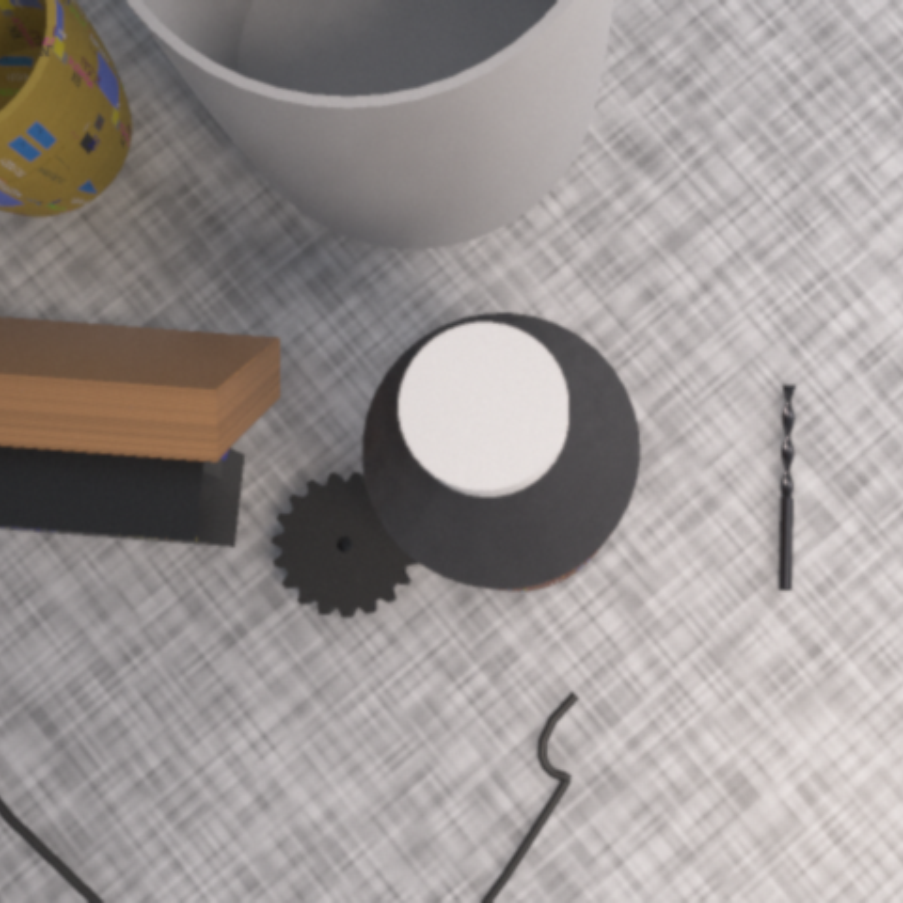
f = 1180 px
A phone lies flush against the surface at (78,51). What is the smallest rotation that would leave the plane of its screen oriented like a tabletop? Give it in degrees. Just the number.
89

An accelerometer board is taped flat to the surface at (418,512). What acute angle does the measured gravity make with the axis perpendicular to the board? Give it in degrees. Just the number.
65

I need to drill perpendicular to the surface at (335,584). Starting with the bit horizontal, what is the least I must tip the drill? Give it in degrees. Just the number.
90

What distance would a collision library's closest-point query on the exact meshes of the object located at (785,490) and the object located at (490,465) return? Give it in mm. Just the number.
57

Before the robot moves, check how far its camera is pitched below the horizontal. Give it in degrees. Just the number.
81

